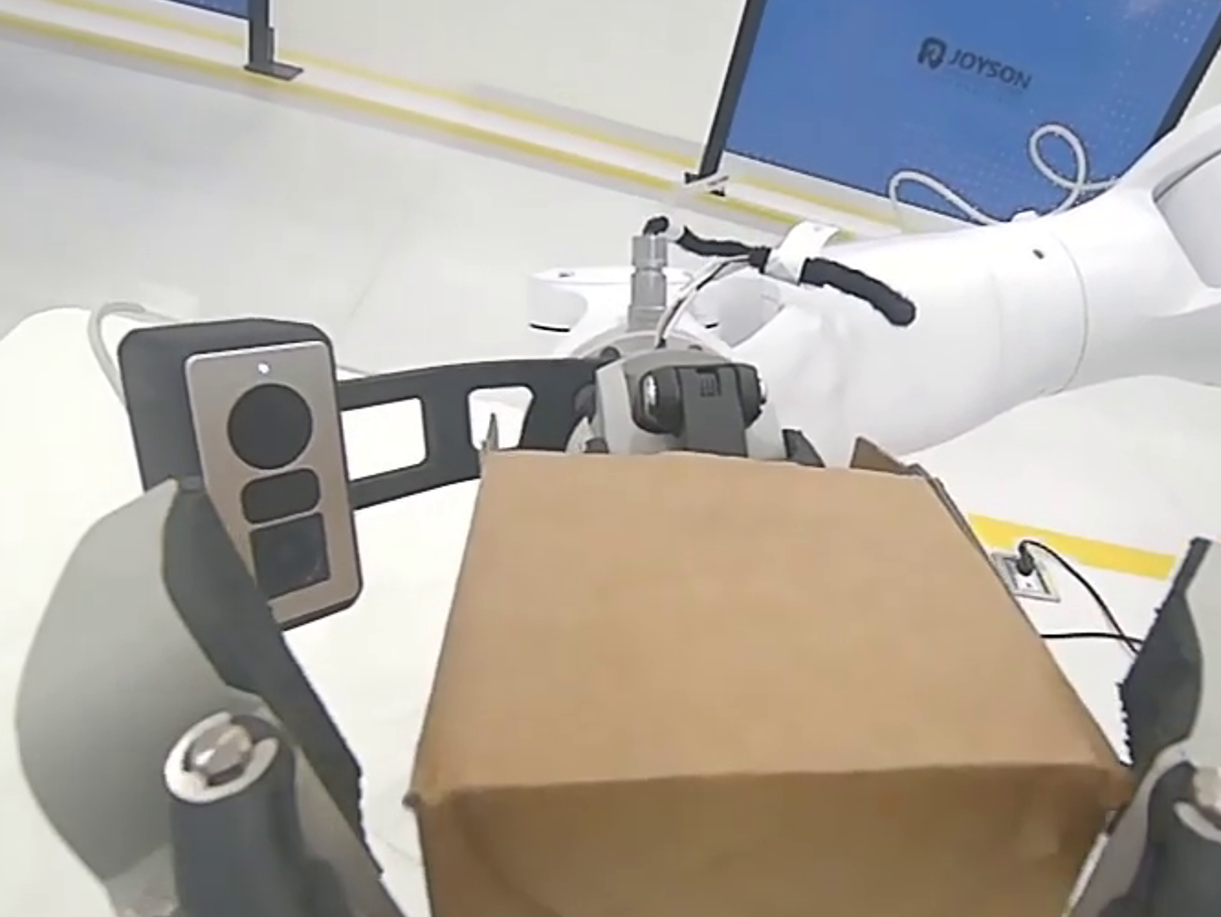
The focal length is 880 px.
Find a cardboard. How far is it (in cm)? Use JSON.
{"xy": [761, 780], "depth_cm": 8.9}
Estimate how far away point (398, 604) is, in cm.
45.3
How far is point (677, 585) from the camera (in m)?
0.111
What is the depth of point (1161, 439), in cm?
242.1
